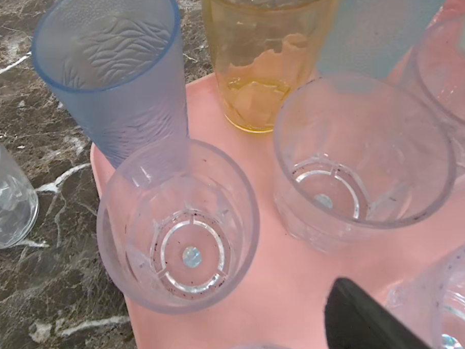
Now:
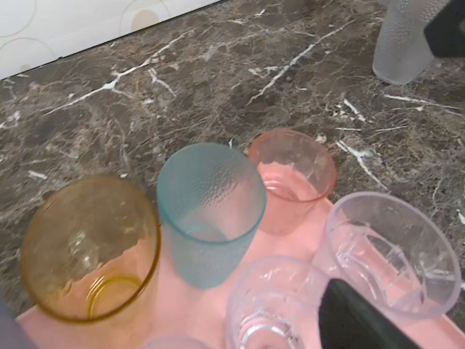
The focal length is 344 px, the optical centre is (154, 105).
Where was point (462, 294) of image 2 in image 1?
out of view
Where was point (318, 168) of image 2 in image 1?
out of view
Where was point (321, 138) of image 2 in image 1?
out of view
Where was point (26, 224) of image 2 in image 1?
hidden
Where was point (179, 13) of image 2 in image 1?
out of view
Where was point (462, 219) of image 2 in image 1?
out of view
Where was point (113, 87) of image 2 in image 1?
out of view
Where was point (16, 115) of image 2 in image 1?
out of view
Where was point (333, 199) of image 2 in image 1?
out of view
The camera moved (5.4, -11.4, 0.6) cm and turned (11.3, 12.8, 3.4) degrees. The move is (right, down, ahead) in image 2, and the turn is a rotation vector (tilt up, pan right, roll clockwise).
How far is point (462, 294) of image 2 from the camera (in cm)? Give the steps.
In image 1: out of view, so can't triangulate
Estimated depth ≈ 30.2 cm
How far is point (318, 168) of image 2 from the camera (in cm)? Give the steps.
In image 1: out of view, so can't triangulate
Estimated depth ≈ 32.1 cm
